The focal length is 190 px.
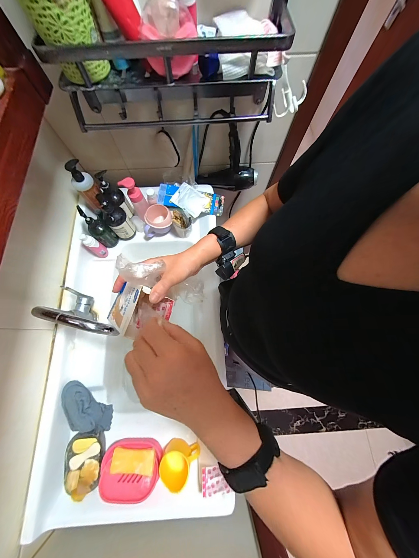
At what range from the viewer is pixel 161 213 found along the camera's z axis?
0.718 metres

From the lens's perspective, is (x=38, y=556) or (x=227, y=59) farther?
(x=38, y=556)

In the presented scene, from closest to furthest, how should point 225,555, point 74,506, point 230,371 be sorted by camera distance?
point 225,555 → point 74,506 → point 230,371

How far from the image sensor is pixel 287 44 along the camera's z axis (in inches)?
13.82

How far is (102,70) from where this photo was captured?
0.385 metres

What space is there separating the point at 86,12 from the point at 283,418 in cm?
175.8

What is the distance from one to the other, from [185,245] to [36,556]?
89.9cm

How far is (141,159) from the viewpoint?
0.772 meters

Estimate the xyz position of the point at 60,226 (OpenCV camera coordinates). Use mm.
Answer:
(-505, -180, 637)

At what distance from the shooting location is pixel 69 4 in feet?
0.968

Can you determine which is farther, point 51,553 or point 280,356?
point 51,553

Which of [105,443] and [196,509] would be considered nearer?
[196,509]

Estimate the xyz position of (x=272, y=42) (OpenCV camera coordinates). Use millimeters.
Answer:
(115, -431, 342)

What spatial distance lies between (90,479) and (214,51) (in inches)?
39.88

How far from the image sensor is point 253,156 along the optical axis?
71.8cm

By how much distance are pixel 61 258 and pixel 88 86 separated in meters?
0.460

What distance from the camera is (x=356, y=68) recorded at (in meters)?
1.172

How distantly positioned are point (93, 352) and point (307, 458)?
1336 millimetres

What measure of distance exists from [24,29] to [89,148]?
357 mm

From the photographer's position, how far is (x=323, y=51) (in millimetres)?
457

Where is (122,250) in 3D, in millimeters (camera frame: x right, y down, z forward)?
(-342, -113, 740)

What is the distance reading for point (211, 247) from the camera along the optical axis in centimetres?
34.5

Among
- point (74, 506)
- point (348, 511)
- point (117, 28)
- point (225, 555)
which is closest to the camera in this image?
point (348, 511)
